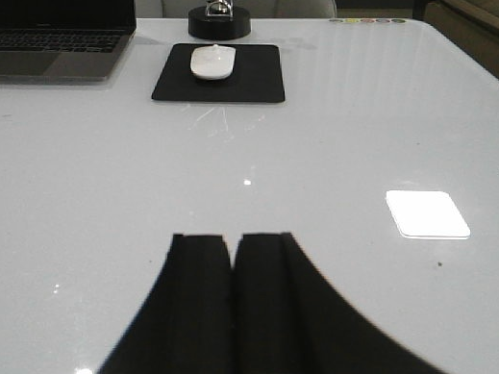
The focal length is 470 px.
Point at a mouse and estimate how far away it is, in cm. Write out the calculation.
Position in the image: (212, 63)
Opposite edges: (190, 62), (233, 62)
Size in pixels = 233 - 190 = 43 px
Physical size: about 5.6 cm
Depth = focal length * physical size / size in pixels = 470 * 5.6 / 43 = 61.2 cm
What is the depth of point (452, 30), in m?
1.447
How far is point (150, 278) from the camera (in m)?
0.330
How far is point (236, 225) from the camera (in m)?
0.376
